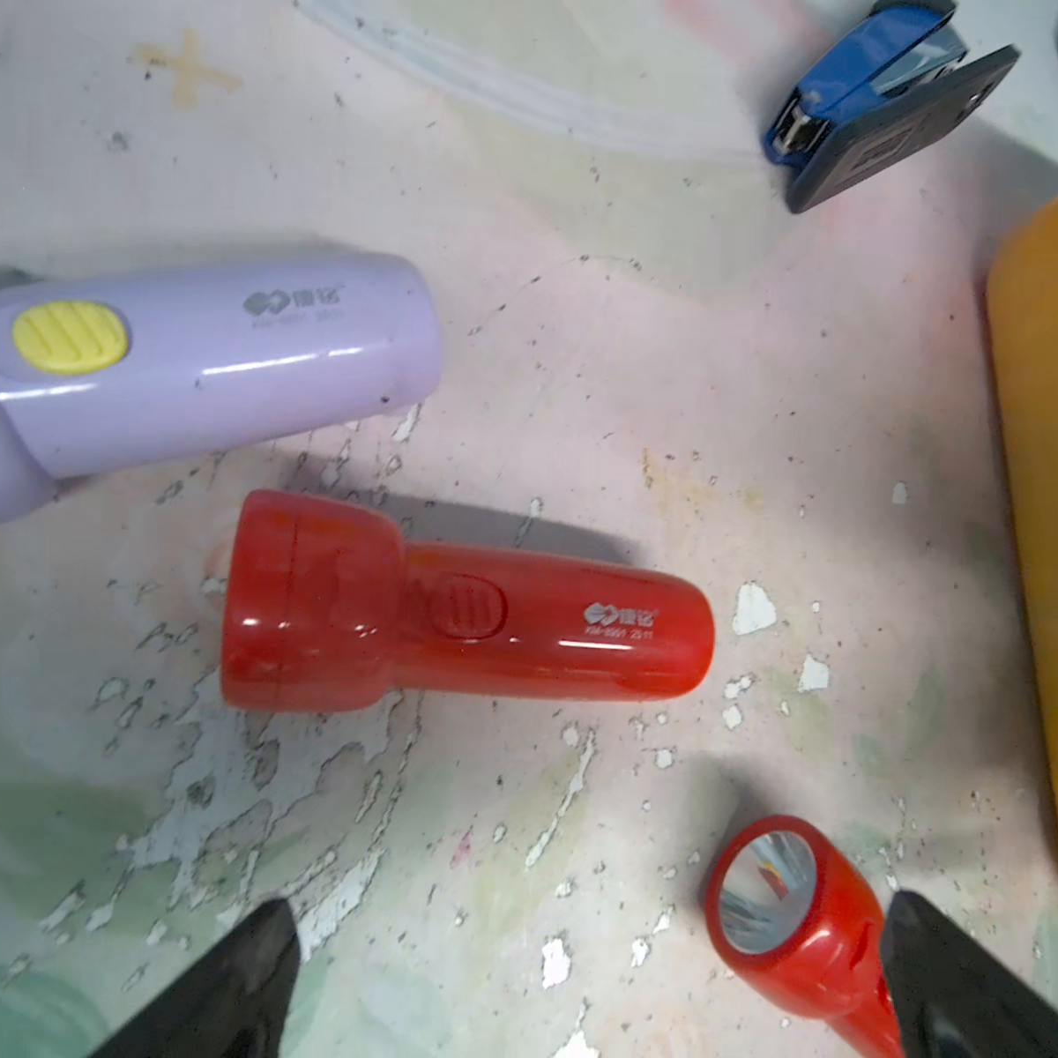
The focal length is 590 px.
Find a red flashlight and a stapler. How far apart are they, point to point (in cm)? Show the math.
Red flashlight: pixel (793, 912), depth ≈ 16.6 cm
Stapler: pixel (887, 90), depth ≈ 25.9 cm
Offset in the image plane ≈ 29.4 cm
Depth offset = 25.9 − 16.6 = 9.3 cm
Straight-line distance = √(offset in the image plane² + depth offset²) = √(29.4² + 9.3²) = 30.8 cm
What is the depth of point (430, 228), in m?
0.188
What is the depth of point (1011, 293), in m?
0.291
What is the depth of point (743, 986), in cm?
19.3
